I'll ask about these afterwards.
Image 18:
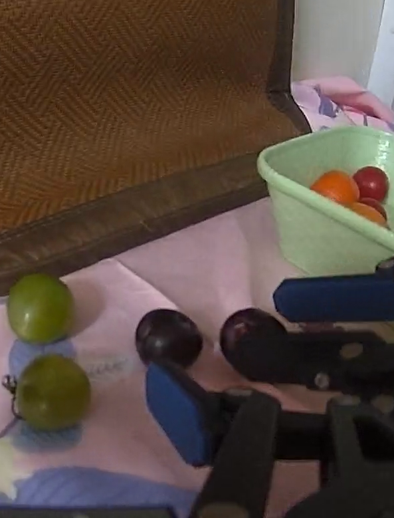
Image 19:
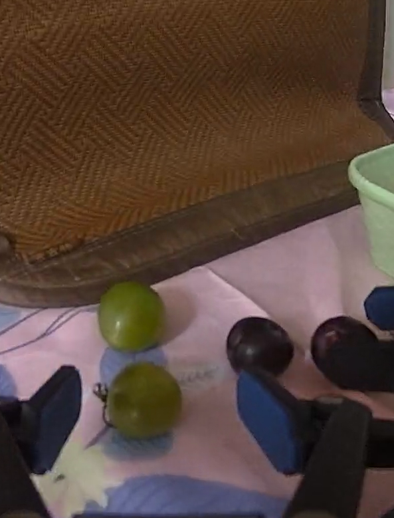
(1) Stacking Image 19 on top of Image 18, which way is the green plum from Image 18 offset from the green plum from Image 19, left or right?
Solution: left
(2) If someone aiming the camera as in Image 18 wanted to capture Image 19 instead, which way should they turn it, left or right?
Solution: left
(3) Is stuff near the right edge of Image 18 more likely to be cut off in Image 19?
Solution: yes
